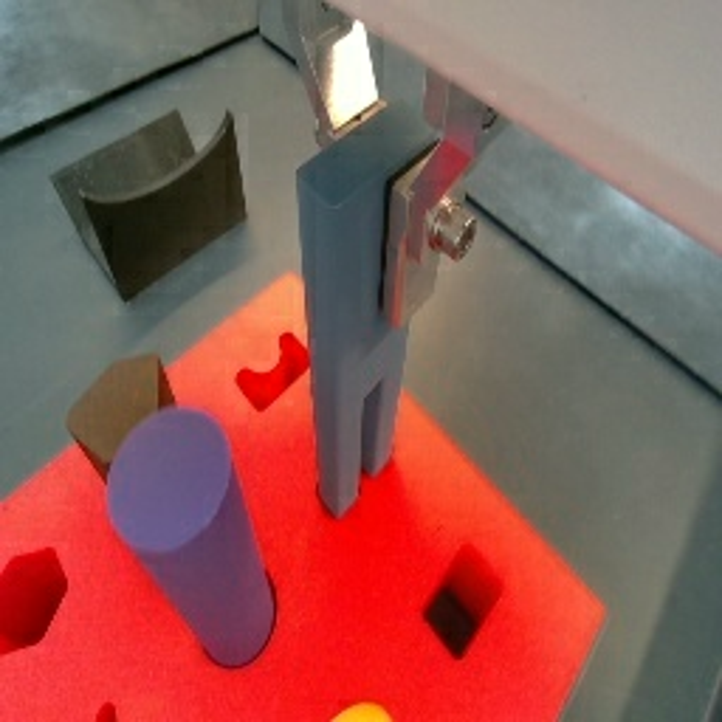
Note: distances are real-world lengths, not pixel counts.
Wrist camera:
- d(the point at (60, 164), the point at (66, 193)): 0.087 m
- the point at (565, 644) camera distance: 0.193 m
- the point at (66, 193) distance from lens: 0.368 m
- the point at (286, 339) z distance from camera: 0.274 m
